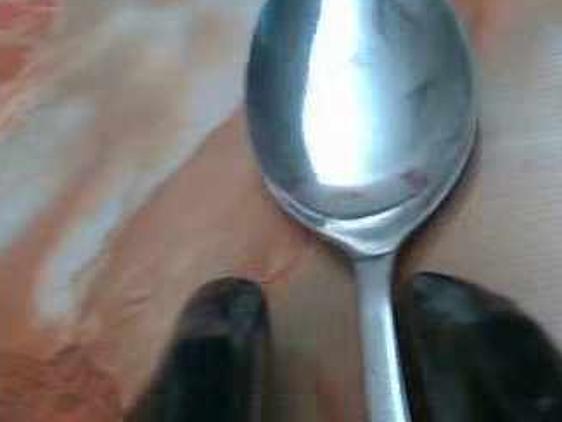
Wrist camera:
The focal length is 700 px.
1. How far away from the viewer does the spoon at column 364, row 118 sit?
approximately 130 mm
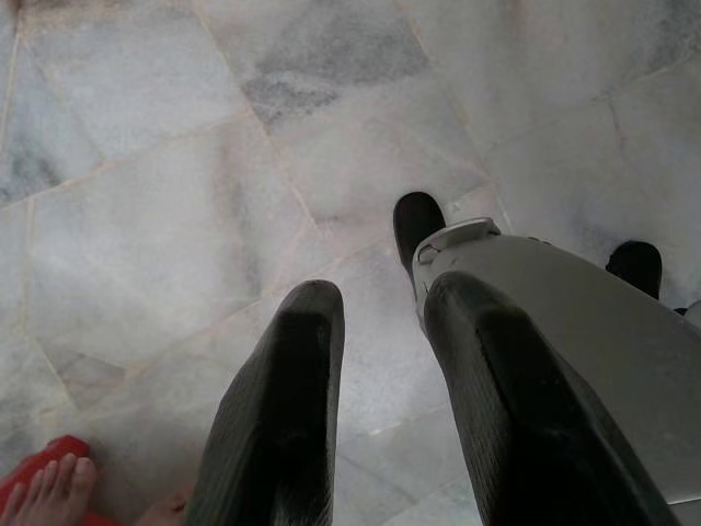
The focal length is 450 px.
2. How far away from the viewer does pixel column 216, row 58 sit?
approximately 639 mm
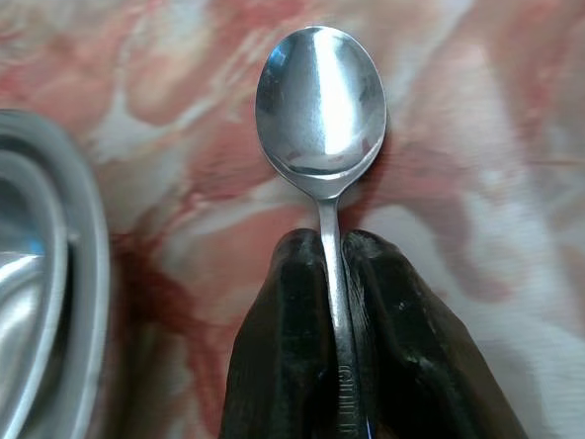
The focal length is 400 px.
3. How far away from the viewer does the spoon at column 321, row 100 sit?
approximately 127 mm
